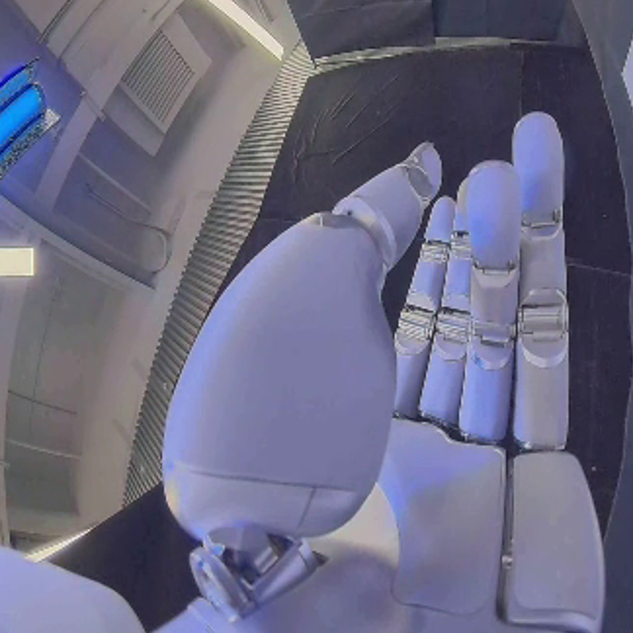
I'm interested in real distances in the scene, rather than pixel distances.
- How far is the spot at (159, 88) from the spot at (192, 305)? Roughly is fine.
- 1.1 m or so.
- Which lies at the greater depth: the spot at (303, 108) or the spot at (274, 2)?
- That would be the spot at (274, 2).
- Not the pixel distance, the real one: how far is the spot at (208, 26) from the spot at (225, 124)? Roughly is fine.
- Approximately 0.7 m.
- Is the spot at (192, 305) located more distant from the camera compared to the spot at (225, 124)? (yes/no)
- No.
